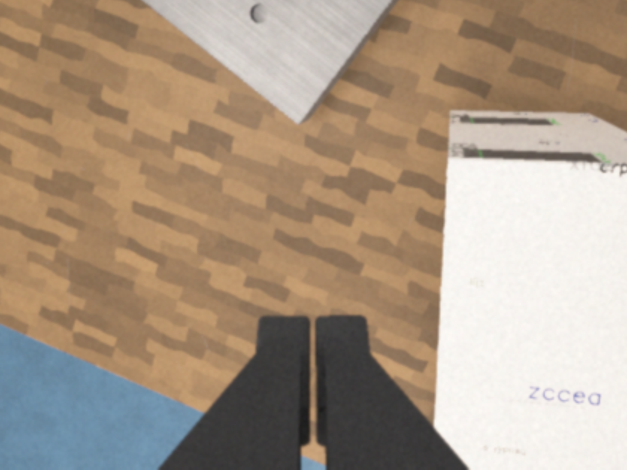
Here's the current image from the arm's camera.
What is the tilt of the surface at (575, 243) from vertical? 90 degrees.
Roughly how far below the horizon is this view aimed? 70 degrees.
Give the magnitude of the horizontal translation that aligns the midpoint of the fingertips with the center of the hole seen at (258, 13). 11.7 centimetres.
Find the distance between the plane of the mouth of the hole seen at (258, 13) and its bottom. 0.7 centimetres.
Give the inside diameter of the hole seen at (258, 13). 1.1 centimetres.
